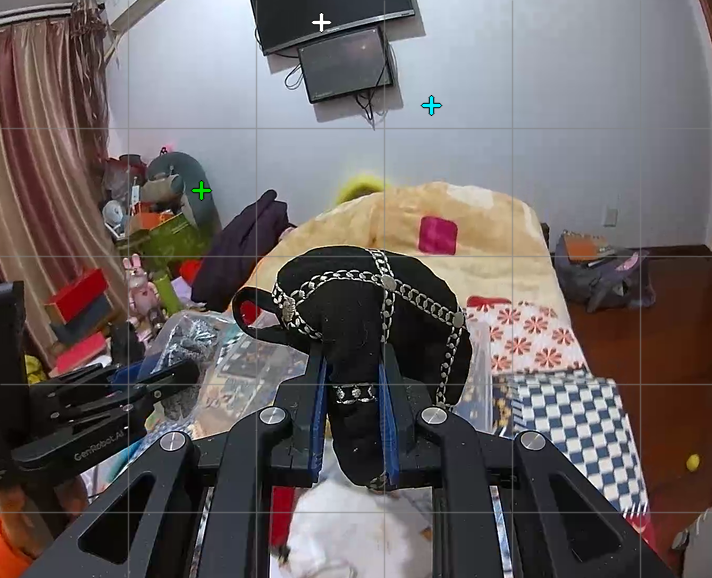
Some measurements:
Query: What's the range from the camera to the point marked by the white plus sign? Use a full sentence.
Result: In camera coordinates, the point marked by the white plus sign has a depth of 102.9 cm.
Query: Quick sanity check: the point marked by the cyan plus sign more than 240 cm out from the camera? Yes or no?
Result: No
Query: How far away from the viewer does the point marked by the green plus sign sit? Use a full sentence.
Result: The distance from the camera to the point marked by the green plus sign comes out to 158.7 cm.
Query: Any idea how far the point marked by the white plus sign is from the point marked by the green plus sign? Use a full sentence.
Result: Between the point marked by the white plus sign and the point marked by the green plus sign, the distance is 108.3 cm.
